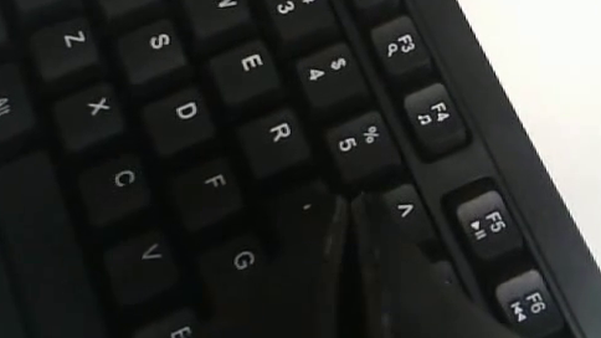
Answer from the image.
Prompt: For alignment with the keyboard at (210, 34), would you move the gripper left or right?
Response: left

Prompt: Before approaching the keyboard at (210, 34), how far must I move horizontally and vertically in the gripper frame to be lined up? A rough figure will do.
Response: left: 0.03 meters, then up: 0.04 meters

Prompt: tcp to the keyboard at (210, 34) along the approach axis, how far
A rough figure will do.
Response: 0.05 meters

